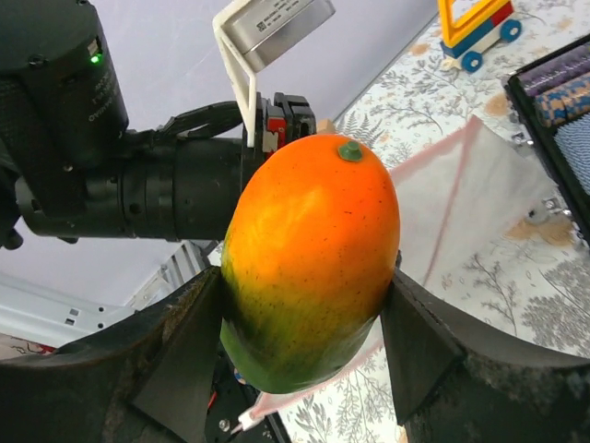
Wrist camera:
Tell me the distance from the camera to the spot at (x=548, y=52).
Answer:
~49.9 centimeters
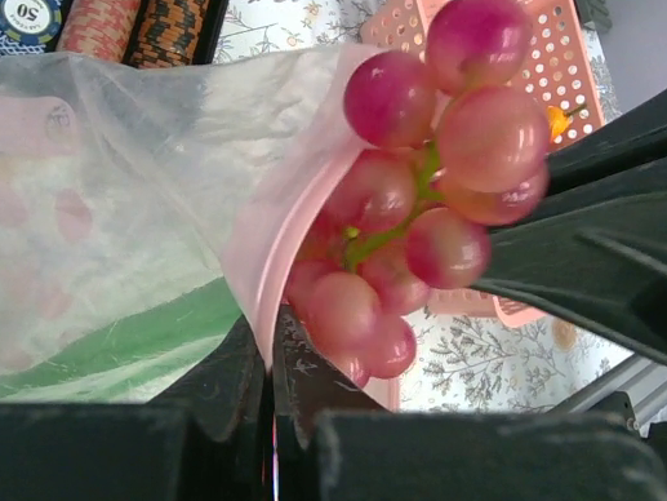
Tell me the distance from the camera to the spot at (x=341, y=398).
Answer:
~8.5 centimeters
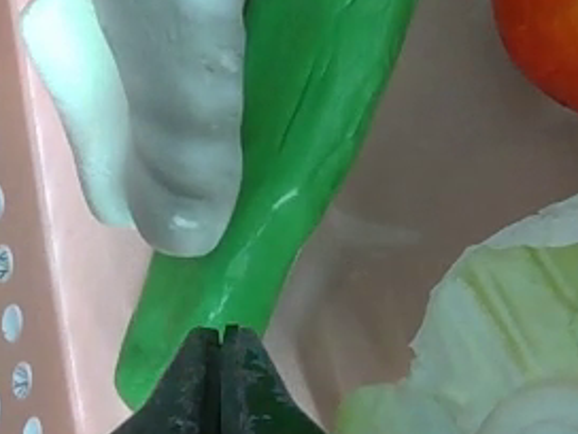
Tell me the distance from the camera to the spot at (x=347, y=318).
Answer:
~22.1 centimeters
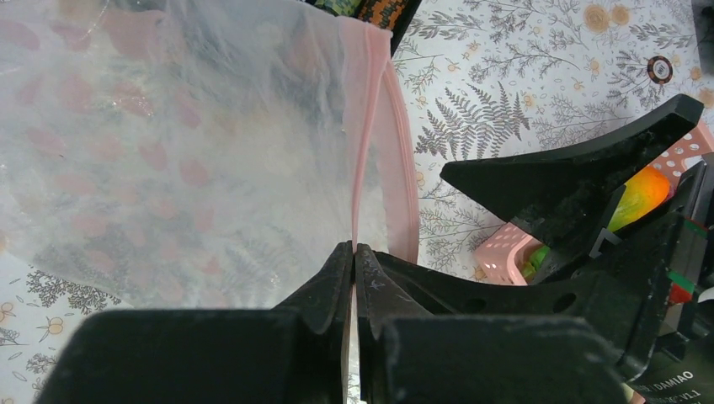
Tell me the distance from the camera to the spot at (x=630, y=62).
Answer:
~48.7 centimeters
